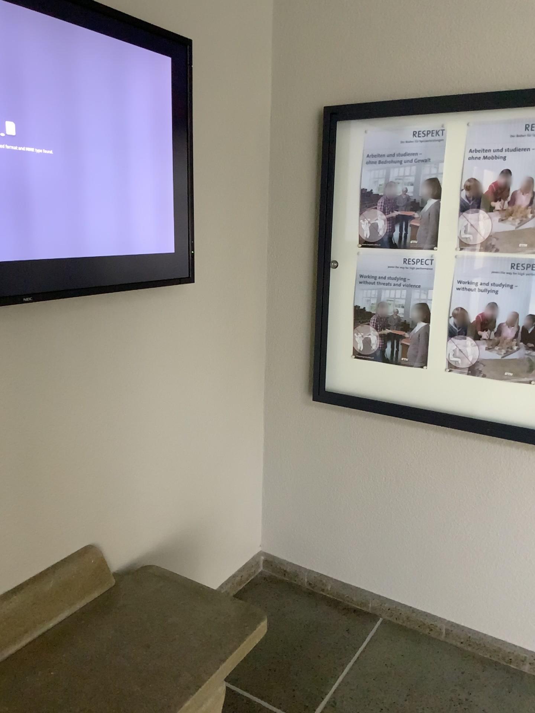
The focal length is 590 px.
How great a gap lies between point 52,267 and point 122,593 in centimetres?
101

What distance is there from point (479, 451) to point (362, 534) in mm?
639

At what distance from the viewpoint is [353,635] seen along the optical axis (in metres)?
2.30

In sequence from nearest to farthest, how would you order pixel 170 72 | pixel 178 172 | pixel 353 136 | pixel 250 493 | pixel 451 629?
1. pixel 170 72
2. pixel 178 172
3. pixel 353 136
4. pixel 451 629
5. pixel 250 493

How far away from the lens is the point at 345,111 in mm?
2121

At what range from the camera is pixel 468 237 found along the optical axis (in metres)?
2.03

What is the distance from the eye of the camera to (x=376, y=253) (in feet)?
7.29

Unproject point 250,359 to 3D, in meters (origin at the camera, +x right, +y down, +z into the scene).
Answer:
(-0.07, 0.04, 2.50)

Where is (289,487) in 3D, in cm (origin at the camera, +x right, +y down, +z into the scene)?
(10, 62, 263)

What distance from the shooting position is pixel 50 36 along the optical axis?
1396mm

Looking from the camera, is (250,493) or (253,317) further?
(250,493)

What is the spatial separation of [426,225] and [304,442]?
1037 mm

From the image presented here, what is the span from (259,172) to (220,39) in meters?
0.50

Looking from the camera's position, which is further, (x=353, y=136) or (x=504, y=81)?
(x=353, y=136)

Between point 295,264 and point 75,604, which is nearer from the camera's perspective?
point 75,604

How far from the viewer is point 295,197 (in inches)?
92.7

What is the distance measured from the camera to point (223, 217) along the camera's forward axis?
7.25 ft

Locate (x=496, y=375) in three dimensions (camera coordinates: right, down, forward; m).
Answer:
(0.79, 0.09, 2.05)

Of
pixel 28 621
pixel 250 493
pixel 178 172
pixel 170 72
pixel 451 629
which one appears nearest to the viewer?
pixel 28 621

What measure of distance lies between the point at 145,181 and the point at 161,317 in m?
0.46

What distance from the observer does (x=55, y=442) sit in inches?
66.1

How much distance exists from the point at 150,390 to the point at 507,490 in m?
1.31

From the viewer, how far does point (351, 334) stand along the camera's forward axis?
2.33m
